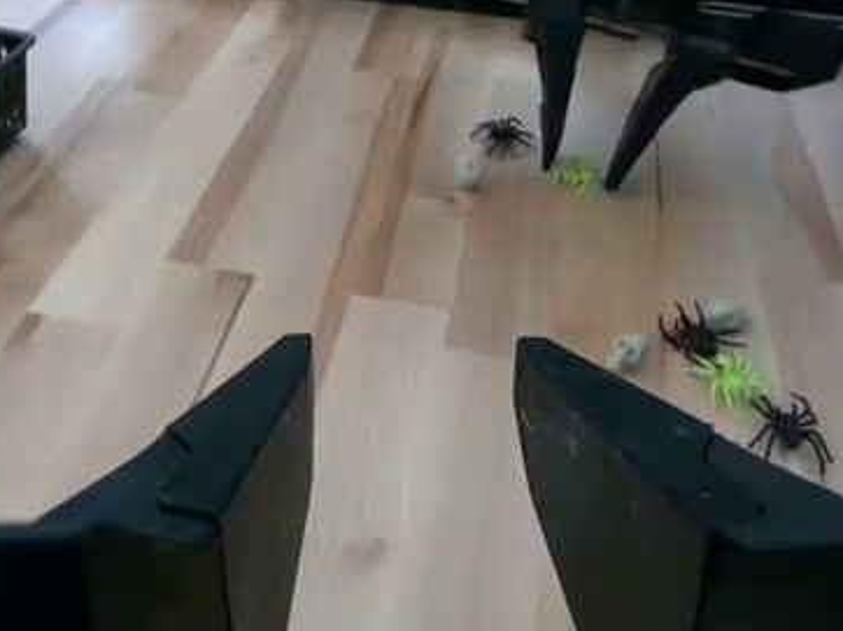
If this photo were rotated a quarter turn clockwise, which part would the black spider at (790, 429) end up in, top or bottom?
Answer: bottom
Tapping the black spider at (790, 429) on its left edge sends it which way, away from the centre or toward the centre of the image?
Answer: away from the centre
Would a gripper entering from the right border of the photo reach the green spider at (732, 378) sooner than one entering from the left border?
Answer: yes
